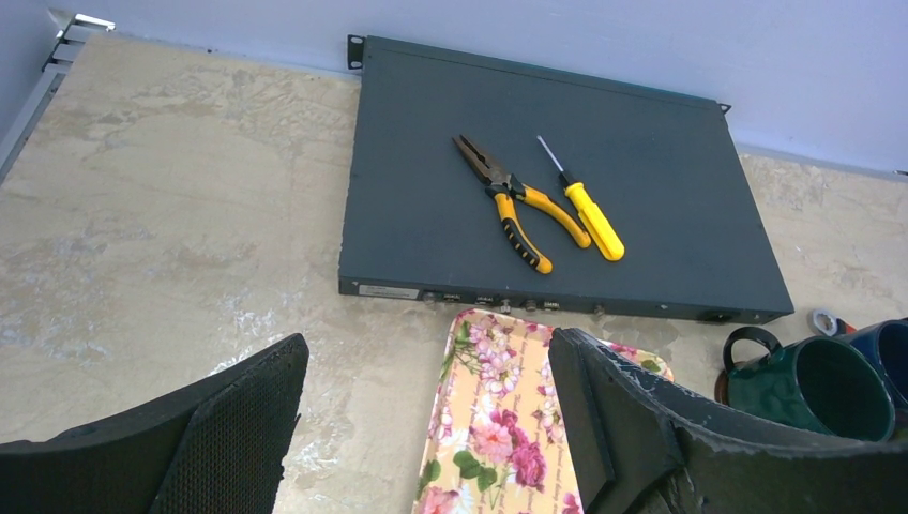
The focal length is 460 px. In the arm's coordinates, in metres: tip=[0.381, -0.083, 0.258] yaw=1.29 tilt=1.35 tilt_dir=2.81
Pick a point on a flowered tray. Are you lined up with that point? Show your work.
Flowered tray: at (496, 468)
Spot straight below the gripper: (380, 446)
Offset right in the image ≈ 0.091 m
Offset up in the image ≈ -0.013 m
Image right, in the arm's axes = (cos(yaw), sin(yaw)) = (cos(1.29), sin(1.29)) = (0.277, 0.961)
Image up, in the arm's axes = (-sin(yaw), cos(yaw)) = (-0.961, 0.277)
Move = offset right × image right + offset up × image up = 0.091 × (0.277, 0.961) + (-0.013) × (-0.961, 0.277) = (0.038, 0.084) m
New position = tip + move = (0.381, -0.083) + (0.038, 0.084) = (0.419, 0.001) m
Distance to move = √(0.038² + 0.084²) = 0.092 m
Lined up (within 0.02 m)? 0.092 ≥ 0.02, so no
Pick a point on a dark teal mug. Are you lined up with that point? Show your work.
Dark teal mug: at (818, 393)
Spot straight below the gripper: (380, 446)
Offset right in the image ≈ 0.387 m
Offset up in the image ≈ 0.050 m
Image right, in the arm's axes = (cos(yaw), sin(yaw)) = (cos(1.29), sin(1.29)) = (0.277, 0.961)
Image up, in the arm's axes = (-sin(yaw), cos(yaw)) = (-0.961, 0.277)
Move = offset right × image right + offset up × image up = 0.387 × (0.277, 0.961) + 0.050 × (-0.961, 0.277) = (0.059, 0.386) m
New position = tip + move = (0.381, -0.083) + (0.059, 0.386) = (0.440, 0.303) m
Distance to move = √(0.059² + 0.386²) = 0.390 m
Lined up (within 0.02 m)? 0.390 ≥ 0.02, so no
